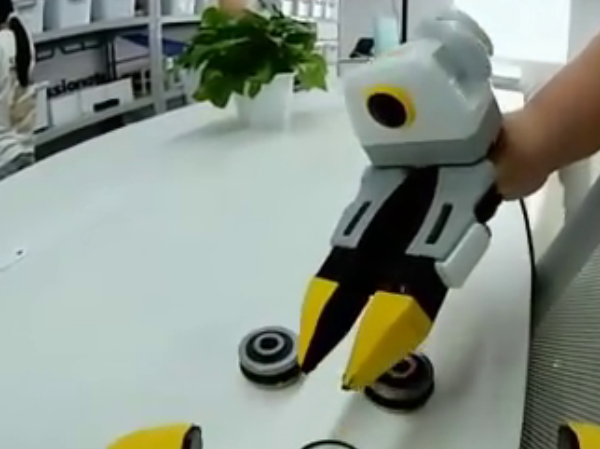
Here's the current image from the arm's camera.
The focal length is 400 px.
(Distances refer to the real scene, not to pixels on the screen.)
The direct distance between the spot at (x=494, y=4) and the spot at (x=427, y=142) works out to 217 inches.
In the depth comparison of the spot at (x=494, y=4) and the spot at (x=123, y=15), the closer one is the spot at (x=123, y=15).
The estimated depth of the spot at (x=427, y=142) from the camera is 8 inches.
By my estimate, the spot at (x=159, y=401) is 9 inches from the camera.
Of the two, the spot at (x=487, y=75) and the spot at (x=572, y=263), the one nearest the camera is the spot at (x=487, y=75).
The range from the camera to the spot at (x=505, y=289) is 12 inches.
